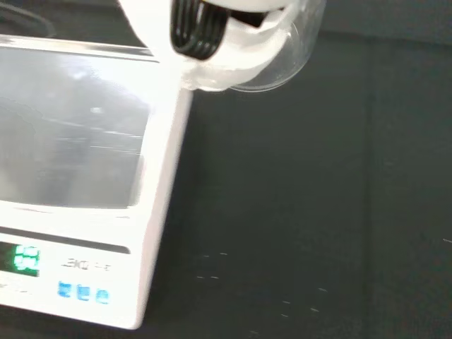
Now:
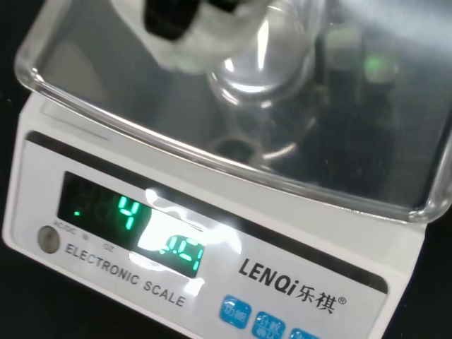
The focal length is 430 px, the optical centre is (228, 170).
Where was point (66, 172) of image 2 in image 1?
out of view
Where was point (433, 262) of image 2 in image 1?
[180, 240]
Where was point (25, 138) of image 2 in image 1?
out of view
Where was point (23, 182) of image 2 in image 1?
out of view
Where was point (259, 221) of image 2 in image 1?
[66, 235]
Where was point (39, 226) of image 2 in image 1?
out of view
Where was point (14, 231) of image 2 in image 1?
out of view
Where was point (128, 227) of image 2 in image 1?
out of view
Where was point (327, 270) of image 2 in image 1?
[104, 251]
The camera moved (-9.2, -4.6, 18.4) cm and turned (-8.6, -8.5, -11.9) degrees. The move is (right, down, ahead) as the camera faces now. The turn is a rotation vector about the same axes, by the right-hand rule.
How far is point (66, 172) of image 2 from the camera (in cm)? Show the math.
In image 1: out of view, so can't triangulate
Depth by eye ≈ 20.9 cm
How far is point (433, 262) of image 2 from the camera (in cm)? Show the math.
In image 1: (180, 240)
Lens distortion: small
Corrected for the turn = (180, 240) rotated by (8.6, 8.5, 11.9) degrees = (237, 170)
Disparity in x = 237 - 433 = -196 px
Pixels from centre = 237 - 228 = 9 px
Depth = (focal length · move right - pixels from centre · move ahead) / disparity = (430 · (-9.2) - 9 · 18.4) / (-196) = (-3956 - 165.6) / (-196) = -4121.6 / (-196) = 21.0 cm
